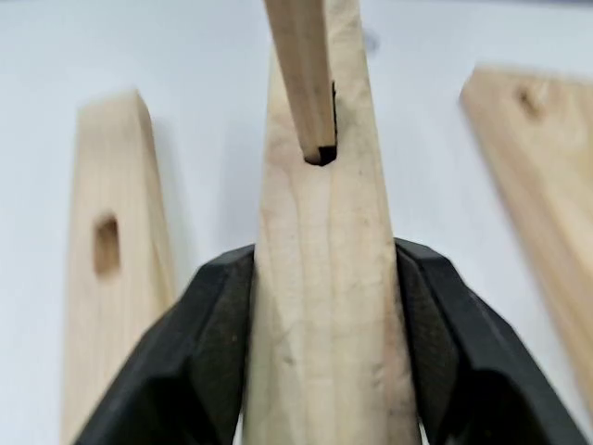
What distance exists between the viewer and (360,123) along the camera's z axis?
9.6 centimetres

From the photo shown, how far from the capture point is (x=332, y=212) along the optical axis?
8.5cm

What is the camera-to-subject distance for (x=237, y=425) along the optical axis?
74 mm

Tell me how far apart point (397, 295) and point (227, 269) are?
0.046 metres

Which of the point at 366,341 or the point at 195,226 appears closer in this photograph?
the point at 366,341

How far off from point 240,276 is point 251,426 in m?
0.037

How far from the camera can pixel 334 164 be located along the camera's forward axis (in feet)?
0.298

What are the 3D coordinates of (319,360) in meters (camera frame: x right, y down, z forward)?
(0.003, 0.031, 0.070)

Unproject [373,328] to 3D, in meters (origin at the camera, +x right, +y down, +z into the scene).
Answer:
(0.017, 0.024, 0.072)

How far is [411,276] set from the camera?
0.072 metres

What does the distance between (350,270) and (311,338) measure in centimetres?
2.1

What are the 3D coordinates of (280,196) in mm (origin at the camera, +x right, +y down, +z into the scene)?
(-8, -13, 90)

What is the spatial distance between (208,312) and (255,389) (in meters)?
0.027

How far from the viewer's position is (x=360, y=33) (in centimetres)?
11.4

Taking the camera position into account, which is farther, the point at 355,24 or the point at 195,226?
the point at 195,226

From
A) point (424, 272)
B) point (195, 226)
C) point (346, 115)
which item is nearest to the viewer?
point (424, 272)

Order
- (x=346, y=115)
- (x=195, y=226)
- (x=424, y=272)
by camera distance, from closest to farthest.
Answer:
(x=424, y=272)
(x=346, y=115)
(x=195, y=226)

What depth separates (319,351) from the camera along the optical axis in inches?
2.79

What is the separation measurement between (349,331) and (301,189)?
0.147 feet

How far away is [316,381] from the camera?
6.9 centimetres

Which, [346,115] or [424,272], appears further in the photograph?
[346,115]

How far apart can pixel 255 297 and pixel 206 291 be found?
19 mm

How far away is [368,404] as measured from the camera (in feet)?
0.216
